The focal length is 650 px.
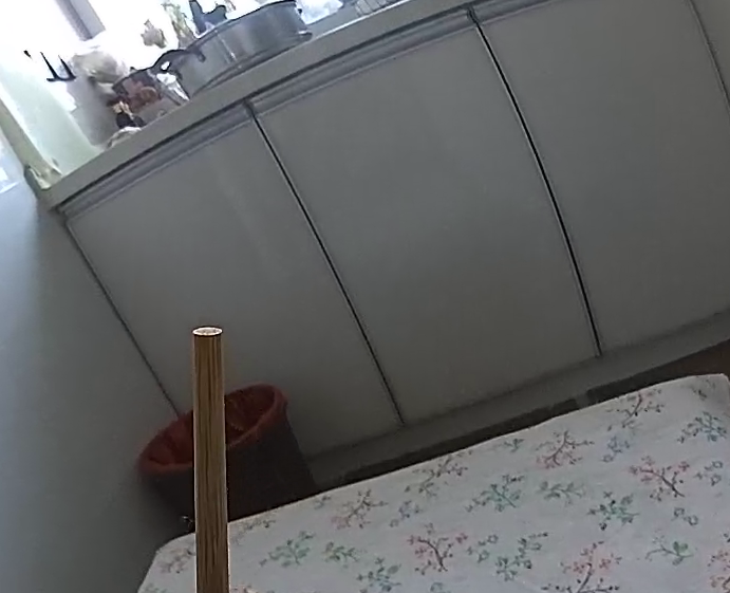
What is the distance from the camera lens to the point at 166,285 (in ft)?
3.699

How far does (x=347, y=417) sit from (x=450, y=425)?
196 millimetres

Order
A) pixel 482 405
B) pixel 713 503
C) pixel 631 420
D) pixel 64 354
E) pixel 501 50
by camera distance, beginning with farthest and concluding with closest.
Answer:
pixel 482 405, pixel 501 50, pixel 64 354, pixel 631 420, pixel 713 503

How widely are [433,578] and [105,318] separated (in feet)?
2.730

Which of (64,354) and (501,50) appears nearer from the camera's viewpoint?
(64,354)

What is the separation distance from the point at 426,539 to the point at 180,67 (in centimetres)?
87.9

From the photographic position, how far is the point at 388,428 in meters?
1.206

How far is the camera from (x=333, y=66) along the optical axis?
39.98 inches

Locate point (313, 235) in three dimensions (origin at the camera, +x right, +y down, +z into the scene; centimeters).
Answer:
(-8.4, -10.4, 109.8)

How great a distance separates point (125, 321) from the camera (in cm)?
114.7

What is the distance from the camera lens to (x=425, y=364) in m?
1.165

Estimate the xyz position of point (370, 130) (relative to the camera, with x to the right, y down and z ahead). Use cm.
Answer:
(1.7, -27.2, 104.6)

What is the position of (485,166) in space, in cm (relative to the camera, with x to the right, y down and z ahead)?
(20.3, -22.0, 106.0)

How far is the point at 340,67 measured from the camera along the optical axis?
1.016 m

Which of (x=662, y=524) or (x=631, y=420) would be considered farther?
(x=631, y=420)

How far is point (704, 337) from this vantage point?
1146 mm

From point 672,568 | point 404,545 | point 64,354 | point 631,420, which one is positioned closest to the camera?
point 672,568

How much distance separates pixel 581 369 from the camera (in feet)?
3.833

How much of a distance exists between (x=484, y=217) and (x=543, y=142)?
0.167 m

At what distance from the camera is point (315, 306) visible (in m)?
1.134

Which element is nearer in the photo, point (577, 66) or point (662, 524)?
point (662, 524)

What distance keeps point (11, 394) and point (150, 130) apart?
1.657 ft

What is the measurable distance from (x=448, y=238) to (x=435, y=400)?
300mm
